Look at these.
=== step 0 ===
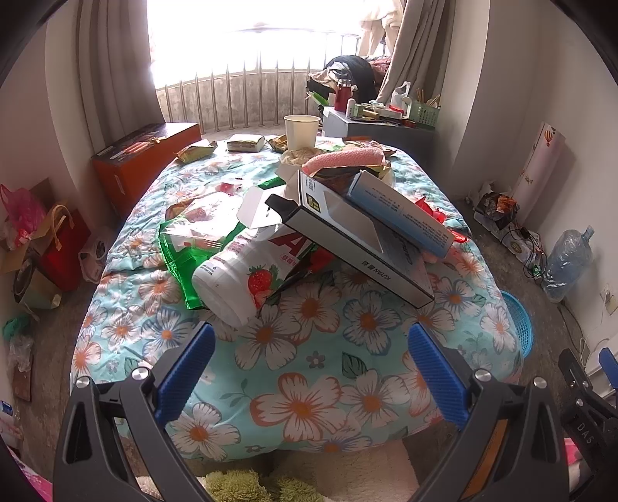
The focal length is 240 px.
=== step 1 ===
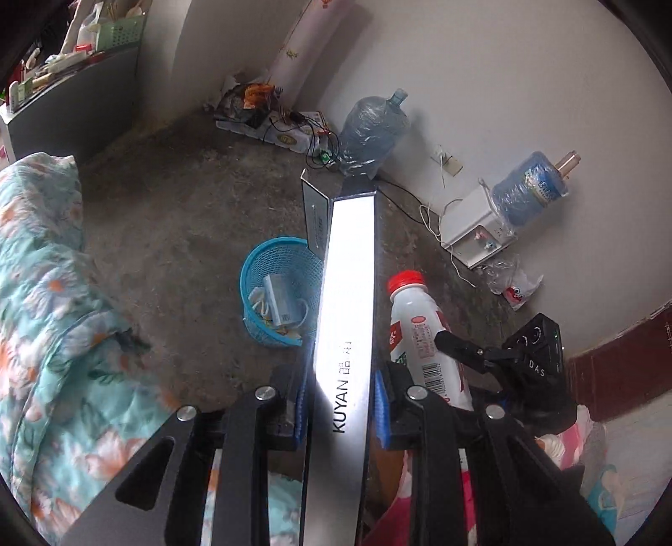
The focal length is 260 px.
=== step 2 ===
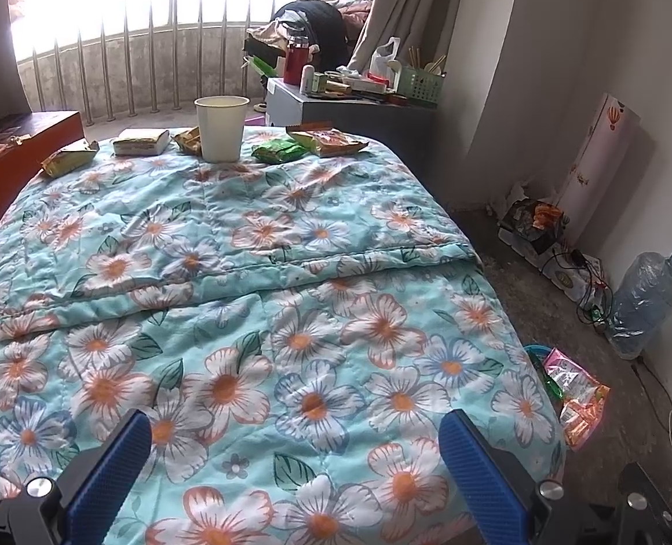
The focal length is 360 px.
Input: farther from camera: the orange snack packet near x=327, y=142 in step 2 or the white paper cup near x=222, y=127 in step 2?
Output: The orange snack packet.
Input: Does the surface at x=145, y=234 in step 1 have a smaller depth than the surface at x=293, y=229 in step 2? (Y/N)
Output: N.
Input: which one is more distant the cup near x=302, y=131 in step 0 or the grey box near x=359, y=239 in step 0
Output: The cup.
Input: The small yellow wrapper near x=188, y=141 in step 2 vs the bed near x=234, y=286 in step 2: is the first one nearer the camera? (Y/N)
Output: N.
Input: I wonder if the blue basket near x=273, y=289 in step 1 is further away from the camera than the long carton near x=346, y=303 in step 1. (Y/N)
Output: Y.
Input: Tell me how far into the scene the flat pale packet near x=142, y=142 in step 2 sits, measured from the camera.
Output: 43.1 centimeters.
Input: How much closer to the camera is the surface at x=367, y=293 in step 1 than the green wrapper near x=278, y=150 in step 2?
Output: 34.7 centimeters.
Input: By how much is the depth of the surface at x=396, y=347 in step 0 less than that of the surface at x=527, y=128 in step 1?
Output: 59.9 centimeters.
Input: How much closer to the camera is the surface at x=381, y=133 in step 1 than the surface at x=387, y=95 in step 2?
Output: 20.4 centimeters.
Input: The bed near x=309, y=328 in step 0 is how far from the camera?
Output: 22.8 centimeters.
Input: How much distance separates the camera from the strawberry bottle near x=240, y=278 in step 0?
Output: 18.1 centimeters.
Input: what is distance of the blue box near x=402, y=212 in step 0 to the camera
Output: 22.4 centimeters.
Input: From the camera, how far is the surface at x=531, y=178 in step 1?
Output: 83.9 centimeters.
